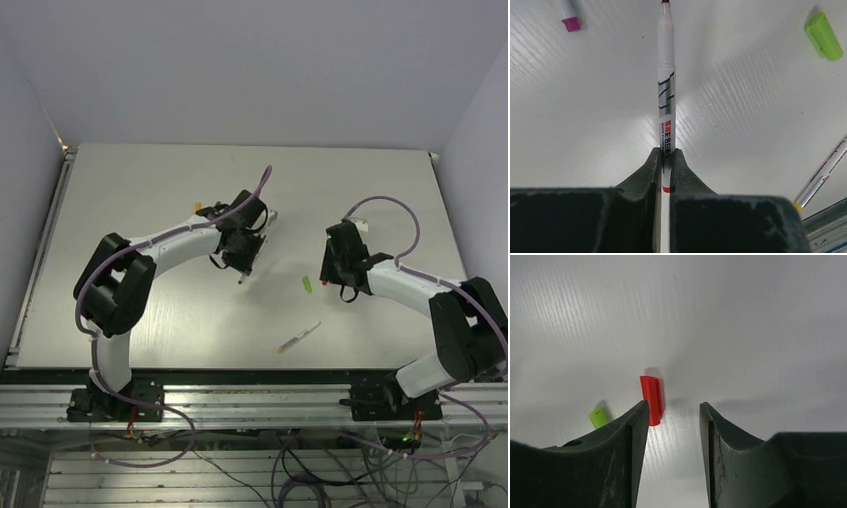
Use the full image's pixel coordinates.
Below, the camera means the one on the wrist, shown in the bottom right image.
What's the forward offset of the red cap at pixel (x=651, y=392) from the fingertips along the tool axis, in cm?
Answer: About 1.5 cm.
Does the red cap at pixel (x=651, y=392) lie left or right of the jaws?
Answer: Should be left.
